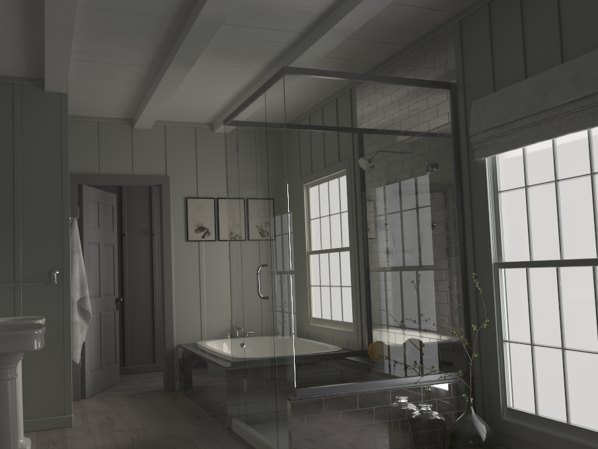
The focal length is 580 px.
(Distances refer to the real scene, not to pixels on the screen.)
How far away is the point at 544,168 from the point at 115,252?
182 inches

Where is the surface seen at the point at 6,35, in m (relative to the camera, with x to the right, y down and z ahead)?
(-1.93, -1.25, 3.76)

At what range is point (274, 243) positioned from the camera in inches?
141

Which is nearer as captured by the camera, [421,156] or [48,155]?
[421,156]

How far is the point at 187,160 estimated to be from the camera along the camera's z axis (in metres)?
6.10

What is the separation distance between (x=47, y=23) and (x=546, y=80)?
2.84m

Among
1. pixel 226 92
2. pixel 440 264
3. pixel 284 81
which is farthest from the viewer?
pixel 226 92

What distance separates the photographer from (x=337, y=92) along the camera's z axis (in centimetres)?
358

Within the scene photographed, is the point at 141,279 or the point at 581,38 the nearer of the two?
the point at 581,38

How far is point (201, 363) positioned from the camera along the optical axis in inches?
197

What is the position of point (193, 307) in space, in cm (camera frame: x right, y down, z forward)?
(-110, 86, 599)

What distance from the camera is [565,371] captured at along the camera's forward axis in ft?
10.3

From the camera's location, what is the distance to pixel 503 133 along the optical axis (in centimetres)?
344

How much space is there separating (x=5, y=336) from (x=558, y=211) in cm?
298

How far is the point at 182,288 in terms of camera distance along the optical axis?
5.96 metres

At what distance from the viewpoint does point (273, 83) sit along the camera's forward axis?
11.8 feet

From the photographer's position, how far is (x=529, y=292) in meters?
3.35

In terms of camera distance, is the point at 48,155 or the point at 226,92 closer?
the point at 48,155

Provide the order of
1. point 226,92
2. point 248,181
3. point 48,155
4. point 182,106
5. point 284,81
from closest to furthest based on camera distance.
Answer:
point 284,81 < point 248,181 < point 48,155 < point 226,92 < point 182,106

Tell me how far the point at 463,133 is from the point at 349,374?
168cm

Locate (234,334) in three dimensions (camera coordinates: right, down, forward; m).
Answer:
(-0.49, 0.83, 4.33)

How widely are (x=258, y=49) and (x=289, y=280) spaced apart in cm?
184

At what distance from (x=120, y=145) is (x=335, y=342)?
3.48 meters
